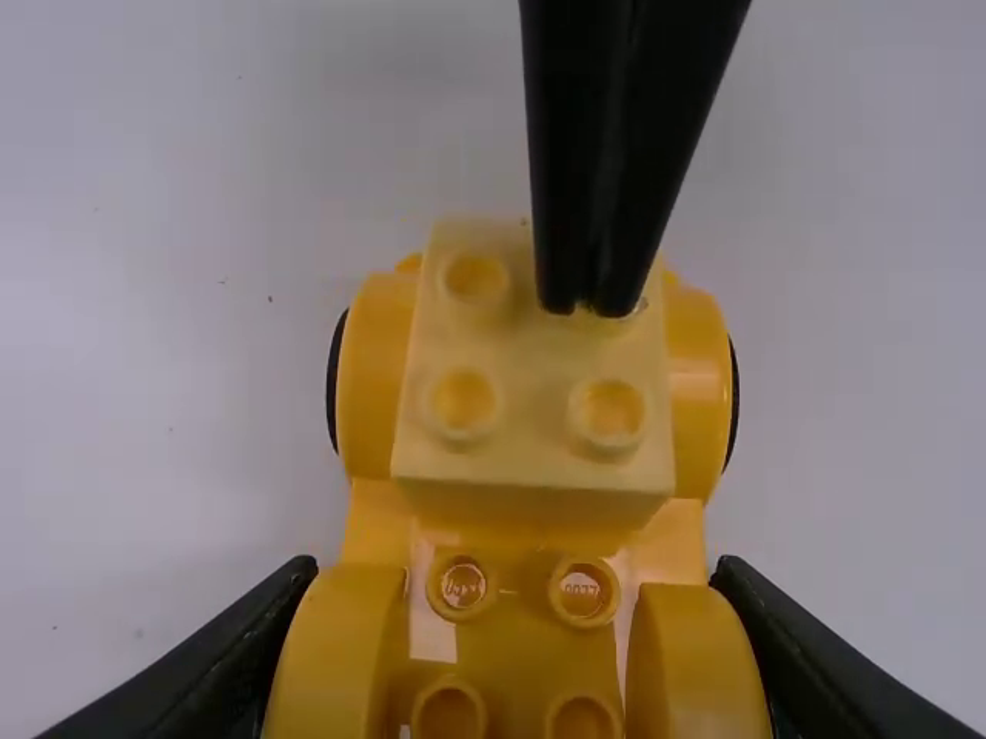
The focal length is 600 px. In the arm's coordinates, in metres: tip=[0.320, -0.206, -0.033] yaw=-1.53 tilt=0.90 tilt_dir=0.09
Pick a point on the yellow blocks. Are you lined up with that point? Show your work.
Yellow blocks: pixel (516, 664)
Where the gripper would land if lowered straight down: (509, 593)
Offset right in the image ≈ 0.002 m
Offset up in the image ≈ -0.010 m
Image right, in the arm's axes = (cos(yaw), sin(yaw)) = (cos(-1.53), sin(-1.53)) = (0.041, -0.999)
Image up, in the arm's axes = (-sin(yaw), cos(yaw)) = (0.999, 0.041)
Move = offset right · image right + offset up · image up = 0.002 · (0.041, -0.999) + (-0.010) · (0.999, 0.041) = (-0.010, -0.002) m
Target = tip + move = (0.320, -0.206) + (-0.010, -0.002) = (0.310, -0.208) m
Length of the move = √((-0.010)² + (-0.002)²) = 0.010 m
Lined up (within 0.02 m)? 0.010 < 0.02, so yes
